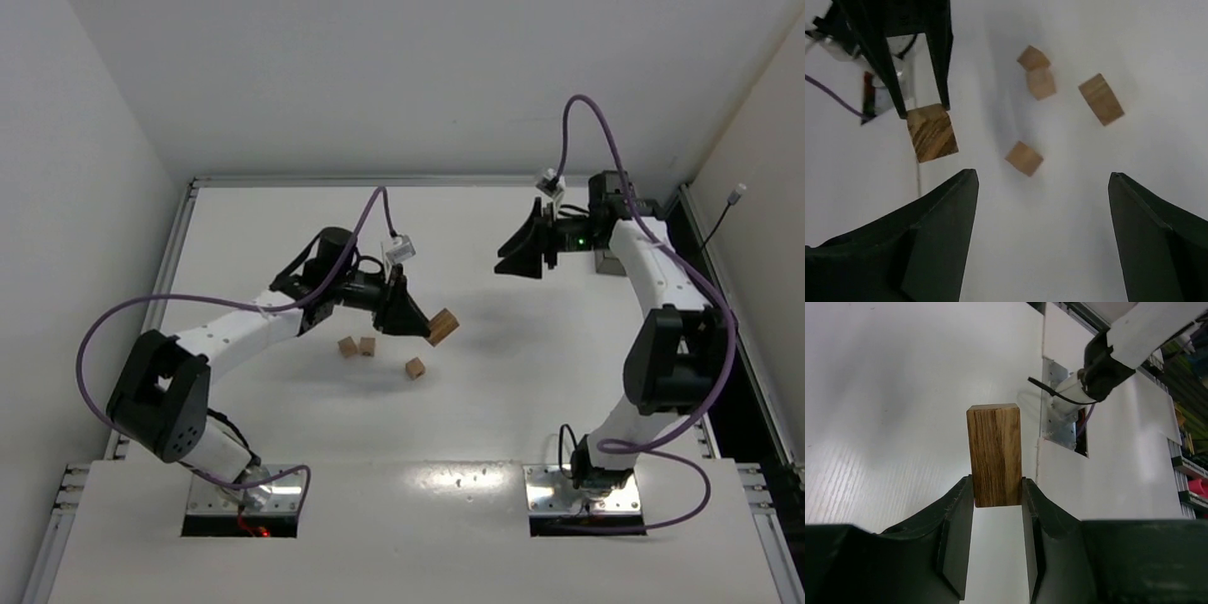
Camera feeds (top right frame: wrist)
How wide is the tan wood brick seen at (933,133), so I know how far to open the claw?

Close to 29 millimetres.

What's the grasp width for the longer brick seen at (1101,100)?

It measures about 29 millimetres.

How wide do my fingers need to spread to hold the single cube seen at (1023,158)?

39 millimetres, roughly.

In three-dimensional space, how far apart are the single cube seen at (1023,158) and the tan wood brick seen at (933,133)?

Best guess: 183 millimetres.

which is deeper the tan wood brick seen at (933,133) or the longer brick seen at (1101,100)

The longer brick, I'd say.

